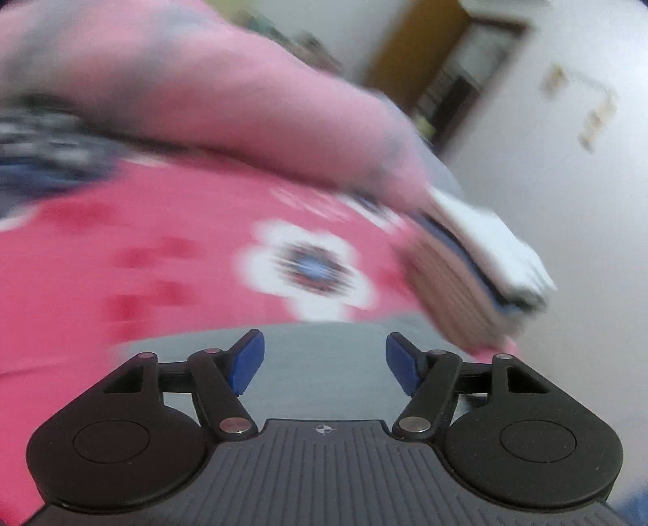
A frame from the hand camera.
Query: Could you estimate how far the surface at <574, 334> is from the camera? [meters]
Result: About 1.053 meters.
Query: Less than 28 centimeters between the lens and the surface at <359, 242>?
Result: No.
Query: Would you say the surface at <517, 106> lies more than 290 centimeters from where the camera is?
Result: No.
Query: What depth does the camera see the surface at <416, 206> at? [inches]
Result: Depth: 38.4 inches.
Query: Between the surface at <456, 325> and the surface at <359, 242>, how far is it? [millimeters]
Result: Roughly 275 millimeters.
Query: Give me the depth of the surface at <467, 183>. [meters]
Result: The camera is 1.805 meters from the surface at <467, 183>.
